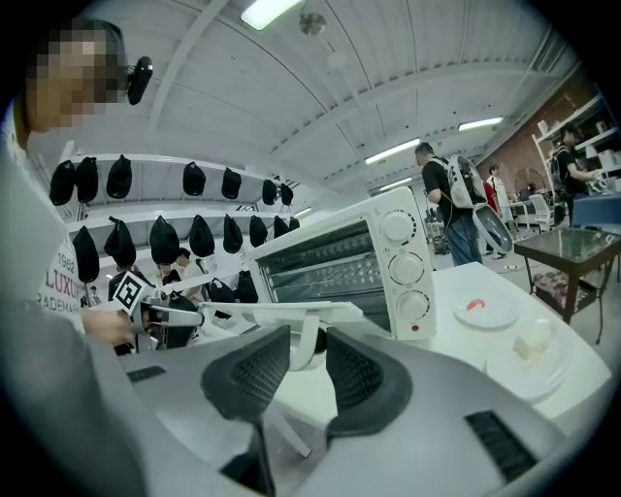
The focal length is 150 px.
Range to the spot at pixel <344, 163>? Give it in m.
3.28 metres.
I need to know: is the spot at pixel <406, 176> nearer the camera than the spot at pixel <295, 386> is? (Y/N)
N.
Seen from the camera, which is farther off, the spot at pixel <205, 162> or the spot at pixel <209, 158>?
The spot at pixel <209, 158>.
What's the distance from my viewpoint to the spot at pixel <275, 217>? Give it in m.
1.35 metres.
